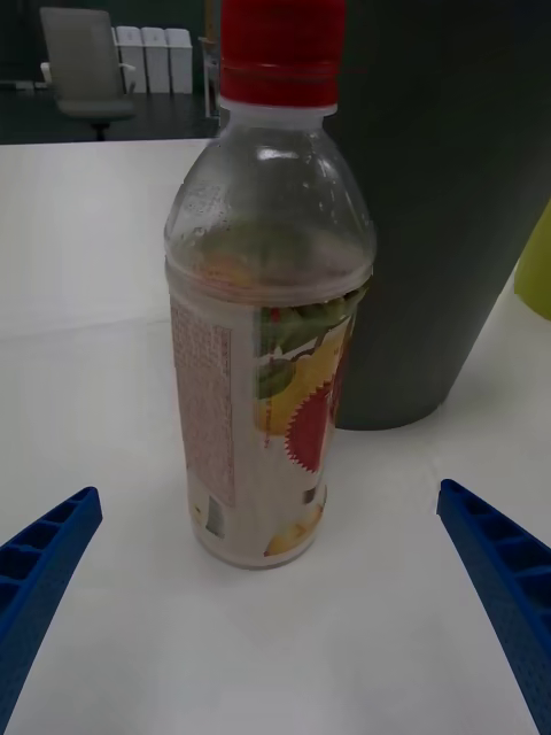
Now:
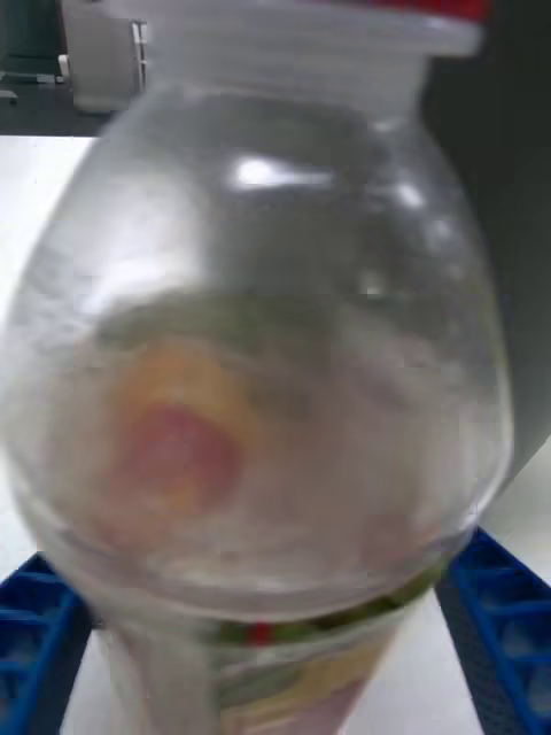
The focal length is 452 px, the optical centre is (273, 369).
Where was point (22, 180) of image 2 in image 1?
[45, 183]
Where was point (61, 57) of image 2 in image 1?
[42, 64]
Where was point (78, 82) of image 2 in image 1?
[61, 87]
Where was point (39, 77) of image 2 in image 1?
[22, 84]
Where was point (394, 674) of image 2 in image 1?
[378, 492]
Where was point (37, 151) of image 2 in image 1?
[51, 156]
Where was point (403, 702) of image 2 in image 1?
[384, 505]
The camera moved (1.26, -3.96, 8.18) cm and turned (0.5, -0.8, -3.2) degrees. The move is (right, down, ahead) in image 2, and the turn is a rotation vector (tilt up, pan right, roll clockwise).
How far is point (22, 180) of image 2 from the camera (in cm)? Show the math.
Match in image 1: (45, 183)
Lens distortion: small
Without the rotation = (45, 183) rotated by (-0.5, 0.8, 3.2) degrees = (64, 177)
Disparity in x = 64 − 22 = 42 px
Pixels from centre = 64 − 273 = -209 px
Depth = (focal length × move right − pixels from centre × move ahead) / disparity = (452 × 1.26 − (-209) × 8.18) / 42 = (569.52 − (-1709.62)) / 42 = 2279.14 / 42 = 54.3 cm
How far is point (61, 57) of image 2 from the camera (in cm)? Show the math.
Match in image 1: (42, 64)
Lens distortion: small
Without the rotation = (42, 64) rotated by (-0.5, 0.8, 3.2) degrees = (68, 60)
Disparity in x = 68 − 61 = 7 px, too small to triangulate
Depth by eye ≈ 288.0 cm
